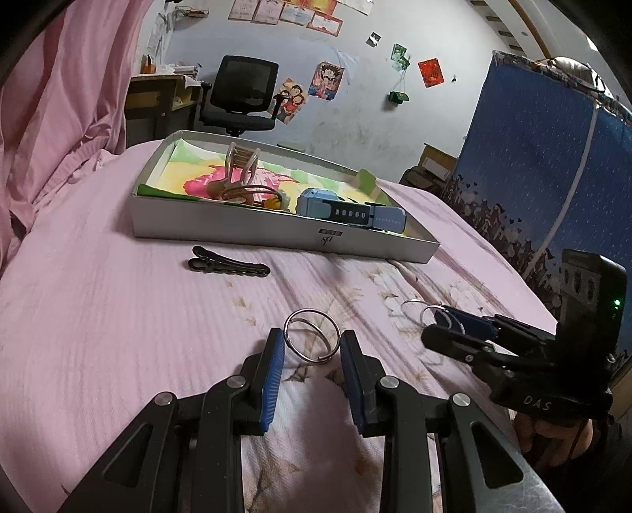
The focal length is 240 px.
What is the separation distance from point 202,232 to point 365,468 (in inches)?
7.04

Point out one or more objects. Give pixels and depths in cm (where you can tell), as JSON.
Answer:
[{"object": "blue watch", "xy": [351, 210], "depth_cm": 20.6}, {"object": "white tray", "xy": [276, 233], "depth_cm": 19.3}, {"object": "pink bedspread", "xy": [98, 336]}]

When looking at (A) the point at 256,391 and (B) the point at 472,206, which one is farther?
(B) the point at 472,206

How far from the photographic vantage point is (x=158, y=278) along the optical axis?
0.411 feet

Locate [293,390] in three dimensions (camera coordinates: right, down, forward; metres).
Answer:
(-0.008, 0.050, 0.096)

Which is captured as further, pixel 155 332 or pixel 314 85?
pixel 314 85

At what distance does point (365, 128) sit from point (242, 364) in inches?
100.43

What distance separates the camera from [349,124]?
2.01m

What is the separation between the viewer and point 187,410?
0.205 feet

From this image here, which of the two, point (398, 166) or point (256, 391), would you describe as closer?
point (256, 391)

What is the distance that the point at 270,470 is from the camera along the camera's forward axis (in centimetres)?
6.4

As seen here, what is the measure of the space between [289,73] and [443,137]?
1.98 m

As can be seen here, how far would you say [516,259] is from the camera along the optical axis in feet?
3.02

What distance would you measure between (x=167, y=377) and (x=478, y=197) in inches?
60.22

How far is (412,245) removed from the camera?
267mm

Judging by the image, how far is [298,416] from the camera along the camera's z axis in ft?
0.28

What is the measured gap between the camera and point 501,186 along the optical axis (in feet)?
3.14

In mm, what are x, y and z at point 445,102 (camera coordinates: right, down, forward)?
(1575, -2034, 2003)
